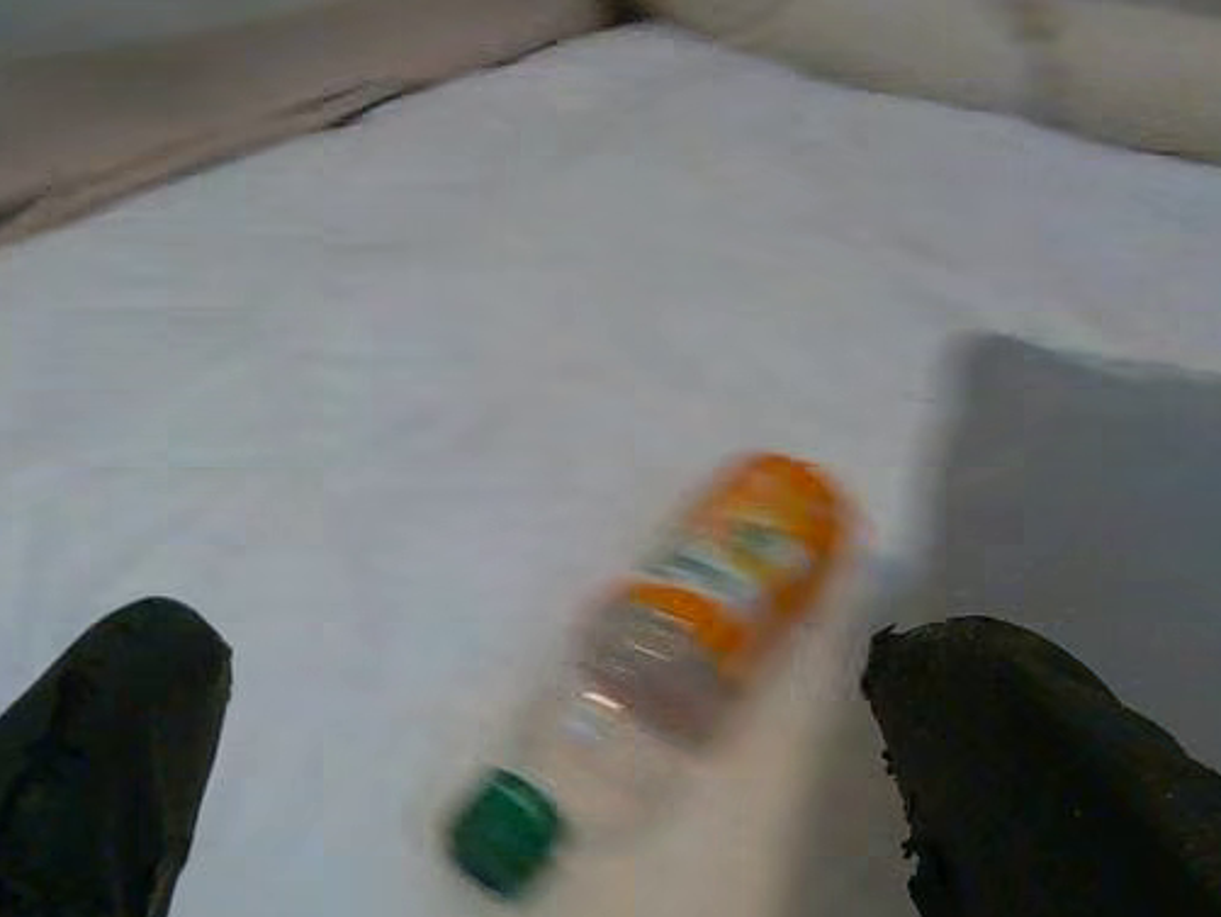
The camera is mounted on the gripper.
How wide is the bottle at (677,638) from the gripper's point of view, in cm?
5.5
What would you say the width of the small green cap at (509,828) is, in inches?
1.1
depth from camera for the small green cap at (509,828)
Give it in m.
0.270
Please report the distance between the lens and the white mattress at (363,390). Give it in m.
0.432
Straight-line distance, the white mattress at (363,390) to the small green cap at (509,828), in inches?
9.0
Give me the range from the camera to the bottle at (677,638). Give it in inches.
12.1
